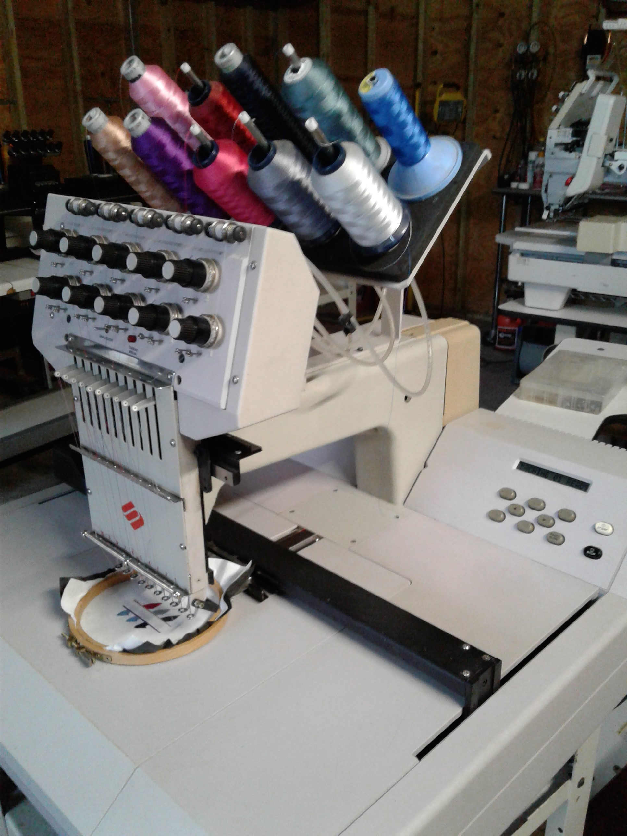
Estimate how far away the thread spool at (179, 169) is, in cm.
94.9
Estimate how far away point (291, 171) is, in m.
0.82
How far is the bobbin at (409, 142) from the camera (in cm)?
80.3
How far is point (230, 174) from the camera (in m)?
0.87
